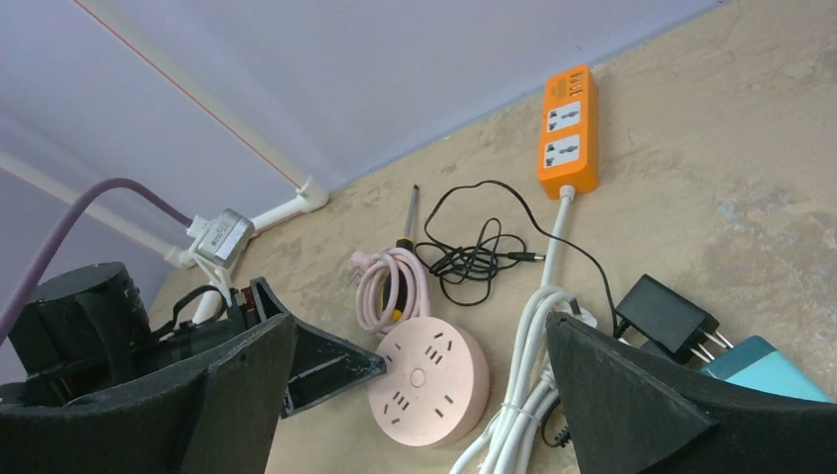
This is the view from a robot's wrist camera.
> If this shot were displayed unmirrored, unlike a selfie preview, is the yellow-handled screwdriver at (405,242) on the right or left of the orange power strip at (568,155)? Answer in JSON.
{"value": "left"}
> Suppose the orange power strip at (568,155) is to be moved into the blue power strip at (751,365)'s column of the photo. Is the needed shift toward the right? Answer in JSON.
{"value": "yes"}
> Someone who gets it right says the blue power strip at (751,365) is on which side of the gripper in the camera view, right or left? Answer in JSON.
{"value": "right"}
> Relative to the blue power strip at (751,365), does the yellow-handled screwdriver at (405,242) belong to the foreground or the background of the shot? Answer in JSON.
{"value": "the background"}
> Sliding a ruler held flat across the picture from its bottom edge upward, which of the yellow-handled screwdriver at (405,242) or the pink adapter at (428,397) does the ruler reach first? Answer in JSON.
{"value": "the pink adapter"}
